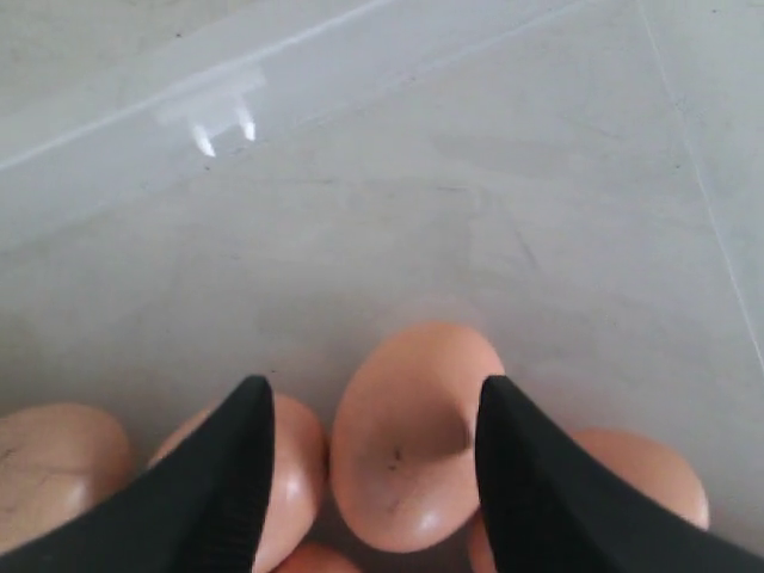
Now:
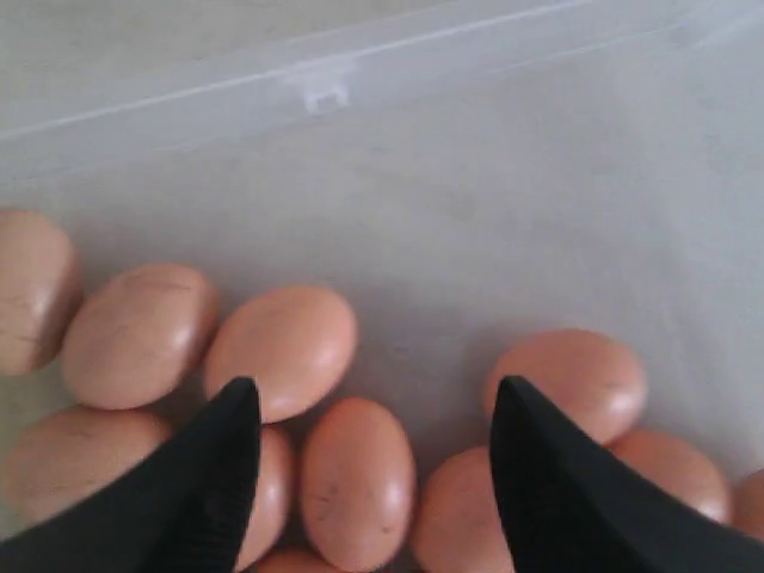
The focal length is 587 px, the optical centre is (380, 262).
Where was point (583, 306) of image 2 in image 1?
[605, 369]
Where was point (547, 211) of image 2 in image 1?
[536, 240]
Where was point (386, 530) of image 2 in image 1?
out of view
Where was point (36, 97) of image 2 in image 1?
out of view
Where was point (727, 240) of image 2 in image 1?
out of view
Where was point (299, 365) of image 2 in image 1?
hidden
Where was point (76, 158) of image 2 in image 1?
out of view
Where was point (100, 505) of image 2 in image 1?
on the gripper
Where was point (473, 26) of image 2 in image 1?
out of view
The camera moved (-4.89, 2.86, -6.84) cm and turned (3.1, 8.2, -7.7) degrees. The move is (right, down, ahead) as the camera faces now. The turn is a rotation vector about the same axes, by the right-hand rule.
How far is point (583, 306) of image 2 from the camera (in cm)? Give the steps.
Match in image 1: (605, 369)
Lens distortion: small
Corrected for the turn = (605, 369) rotated by (-3.1, -8.2, 7.7) degrees = (498, 420)
Disparity in y = 420 - 306 = 114 px
Pixels from centre = 420 - 262 = 158 px
Depth = (focal length * move down - pixels from centre * move ahead) / disparity = (587 * 2.86 - 158 * (-6.84)) / 114 = (1678.82 - (-1080.72)) / 114 = 2759.54 / 114 = 24.2 cm
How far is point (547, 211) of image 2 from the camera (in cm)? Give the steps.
Match in image 1: (536, 240)
Lens distortion: small
Corrected for the turn = (536, 240) rotated by (-3.1, -8.2, 7.7) degrees = (448, 287)
Disparity in x = 448 - 547 = -99 px
Pixels from centre = 448 - 380 = 68 px
Depth = (focal length * move right - pixels from centre * move ahead) / disparity = (587 * (-4.89) - 68 * (-6.84)) / (-99) = (-2870.43 - (-465.12)) / (-99) = -2405.31 / (-99) = 24.3 cm
